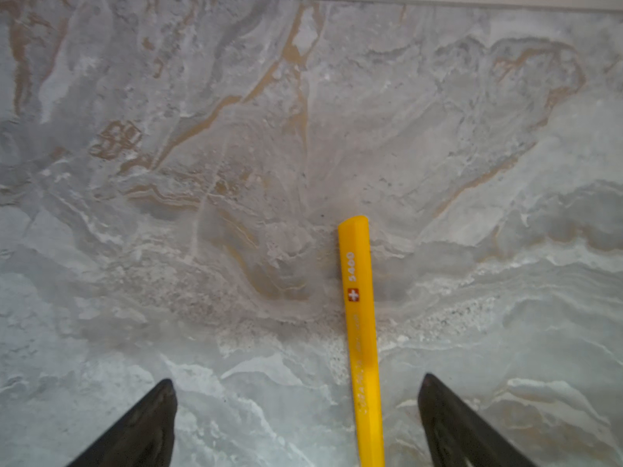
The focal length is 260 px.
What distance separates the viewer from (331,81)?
0.134 metres

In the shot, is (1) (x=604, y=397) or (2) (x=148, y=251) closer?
(2) (x=148, y=251)

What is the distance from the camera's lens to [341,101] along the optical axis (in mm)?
134

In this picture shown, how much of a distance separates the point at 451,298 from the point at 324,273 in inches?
2.56

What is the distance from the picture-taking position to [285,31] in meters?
0.133

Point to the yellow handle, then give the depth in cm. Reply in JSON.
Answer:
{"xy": [359, 323], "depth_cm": 11.8}

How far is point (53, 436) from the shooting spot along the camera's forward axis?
10.8cm

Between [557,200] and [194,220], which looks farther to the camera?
[557,200]

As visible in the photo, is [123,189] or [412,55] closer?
[123,189]

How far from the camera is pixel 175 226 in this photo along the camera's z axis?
0.120m

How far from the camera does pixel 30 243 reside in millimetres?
112

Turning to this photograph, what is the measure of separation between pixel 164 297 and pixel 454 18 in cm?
19.8

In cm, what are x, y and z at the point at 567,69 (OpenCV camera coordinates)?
(13.6, -8.2, 15.0)

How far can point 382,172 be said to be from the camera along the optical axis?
0.134 metres

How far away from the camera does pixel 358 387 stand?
0.392 feet

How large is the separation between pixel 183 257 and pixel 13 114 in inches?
3.97

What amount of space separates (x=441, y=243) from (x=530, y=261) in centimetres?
4.8

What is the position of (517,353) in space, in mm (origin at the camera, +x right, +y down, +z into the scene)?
(103, 57, 136)
